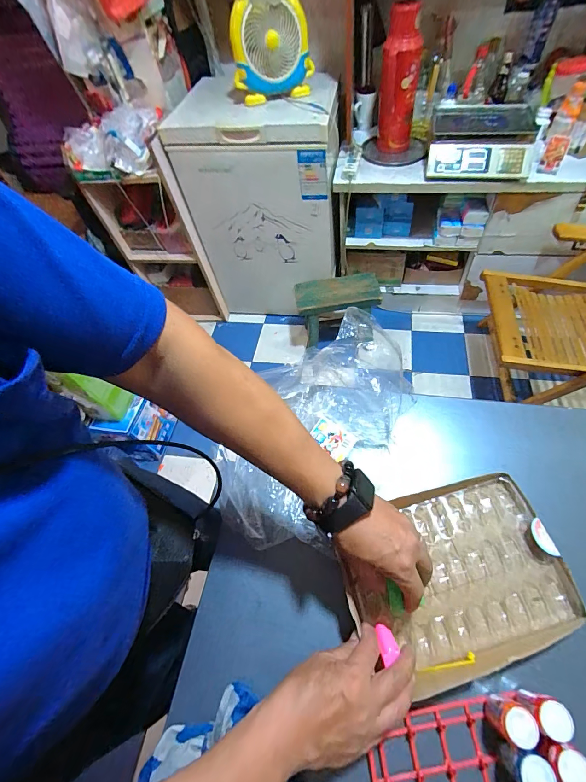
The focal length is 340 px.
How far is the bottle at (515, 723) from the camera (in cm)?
34.2
